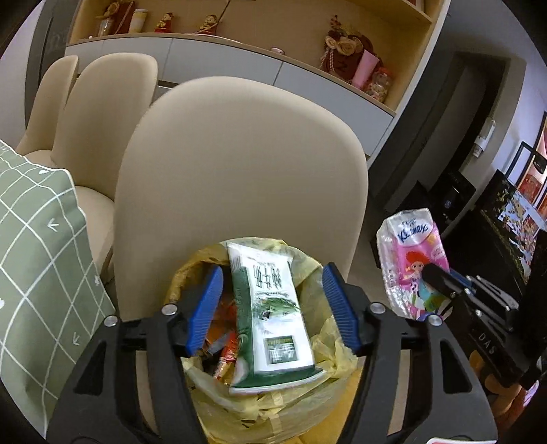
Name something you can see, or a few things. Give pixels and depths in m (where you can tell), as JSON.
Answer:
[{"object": "green checked cloth", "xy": [38, 246]}, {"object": "yellow bag", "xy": [318, 345], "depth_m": 0.197}, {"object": "beige chair", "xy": [239, 164], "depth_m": 0.229}]

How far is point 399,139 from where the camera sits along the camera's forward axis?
72.69 inches

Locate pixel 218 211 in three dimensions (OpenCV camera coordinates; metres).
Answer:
(-0.061, -0.007, 0.233)

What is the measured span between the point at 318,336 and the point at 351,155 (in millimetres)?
263

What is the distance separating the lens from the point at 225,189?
0.230m

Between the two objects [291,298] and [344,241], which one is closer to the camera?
[291,298]

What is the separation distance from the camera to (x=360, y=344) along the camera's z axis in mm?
62

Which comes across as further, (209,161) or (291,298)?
(209,161)

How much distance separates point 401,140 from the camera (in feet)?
6.043

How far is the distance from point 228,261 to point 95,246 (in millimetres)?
440

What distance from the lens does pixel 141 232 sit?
190mm

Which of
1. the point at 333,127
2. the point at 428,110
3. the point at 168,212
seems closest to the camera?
the point at 168,212

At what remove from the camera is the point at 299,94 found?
1.928ft

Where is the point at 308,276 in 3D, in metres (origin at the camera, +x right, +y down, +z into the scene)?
(0.049, 0.081, 0.277)

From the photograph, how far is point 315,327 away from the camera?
0.235 m

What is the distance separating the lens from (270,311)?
172 millimetres

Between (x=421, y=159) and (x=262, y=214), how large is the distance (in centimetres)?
244.7

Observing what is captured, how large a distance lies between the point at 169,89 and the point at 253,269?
0.730 m
